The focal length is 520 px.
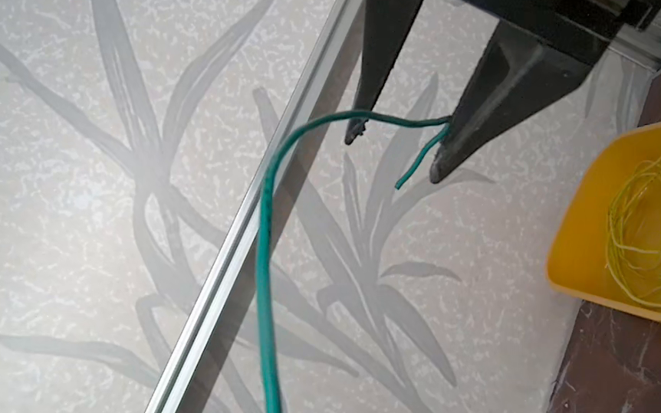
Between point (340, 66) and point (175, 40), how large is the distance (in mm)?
206

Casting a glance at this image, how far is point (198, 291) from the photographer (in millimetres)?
581

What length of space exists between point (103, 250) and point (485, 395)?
47.0 centimetres

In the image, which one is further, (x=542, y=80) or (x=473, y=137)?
(x=473, y=137)

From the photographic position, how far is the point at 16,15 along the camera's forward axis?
0.615 meters

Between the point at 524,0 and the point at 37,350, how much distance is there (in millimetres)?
566

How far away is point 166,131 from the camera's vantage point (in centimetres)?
61.6

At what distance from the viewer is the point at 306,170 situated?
634mm

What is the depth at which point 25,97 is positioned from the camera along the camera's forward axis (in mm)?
596

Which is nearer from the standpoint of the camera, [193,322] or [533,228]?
[193,322]

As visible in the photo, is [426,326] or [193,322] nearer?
[193,322]

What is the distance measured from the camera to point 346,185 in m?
0.639

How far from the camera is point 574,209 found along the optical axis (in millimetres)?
580

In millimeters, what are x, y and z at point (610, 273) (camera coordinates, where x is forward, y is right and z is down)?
(564, 295, 69)

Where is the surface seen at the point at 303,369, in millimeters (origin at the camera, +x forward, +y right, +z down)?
(581, -32, 177)

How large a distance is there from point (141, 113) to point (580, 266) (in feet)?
1.717

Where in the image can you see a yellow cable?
(639, 293)

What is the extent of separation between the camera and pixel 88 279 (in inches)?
22.20
